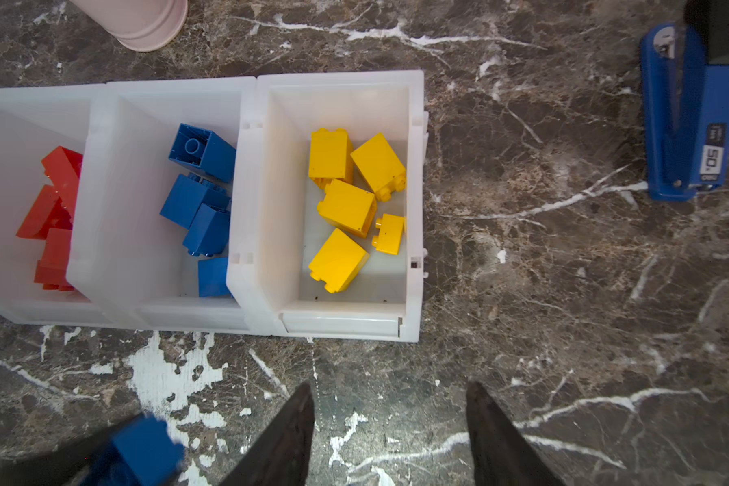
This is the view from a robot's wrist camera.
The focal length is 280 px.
Give the horizontal offset in the image from the fingertips to the blue stapler seen at (688, 124). 23.6 cm to the right
Quick one: lateral offset from the jaws to the yellow bin seen at (337, 318)? 3.6 cm to the left
Tell me whether the blue stapler seen at (688, 124) is above or below the gripper axis in the wrist view, and how far. 6.8 cm up
